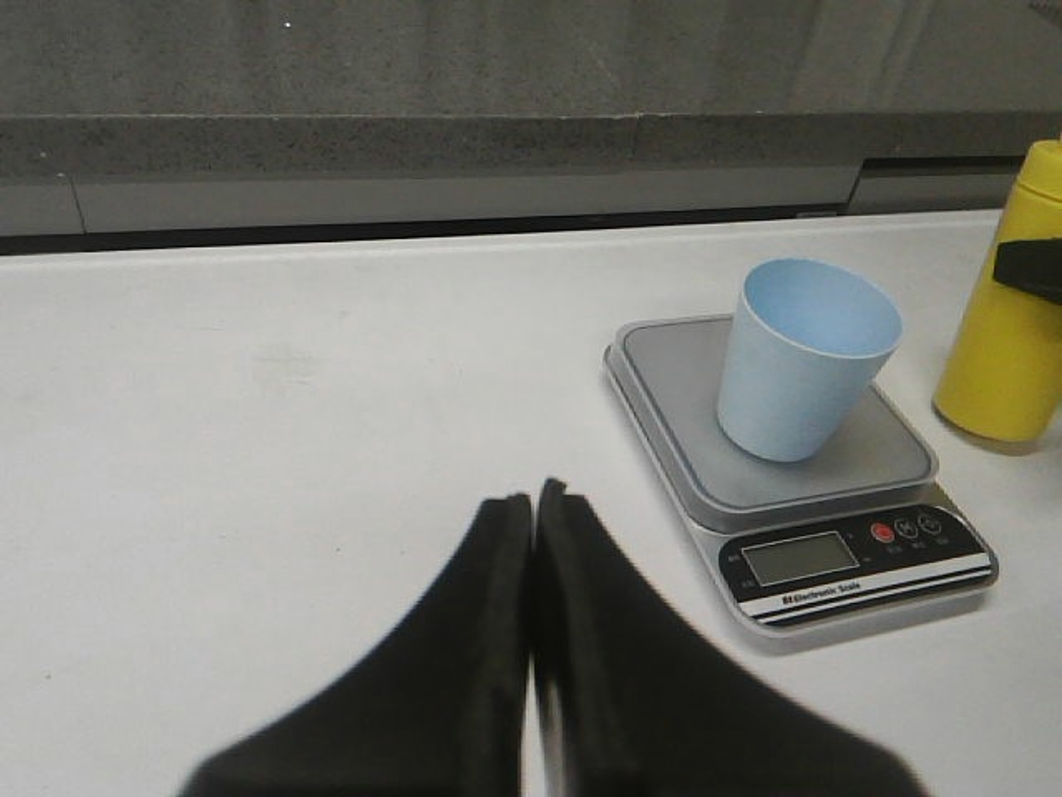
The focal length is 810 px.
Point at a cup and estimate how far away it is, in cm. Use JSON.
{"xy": [813, 332], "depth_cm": 42.2}
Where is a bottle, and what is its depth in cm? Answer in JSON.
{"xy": [1001, 382], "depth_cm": 46.5}
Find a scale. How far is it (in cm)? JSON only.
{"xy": [847, 535], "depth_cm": 40.5}
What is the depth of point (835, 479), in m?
0.413
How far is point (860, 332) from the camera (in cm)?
39.8
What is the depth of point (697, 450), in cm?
41.5
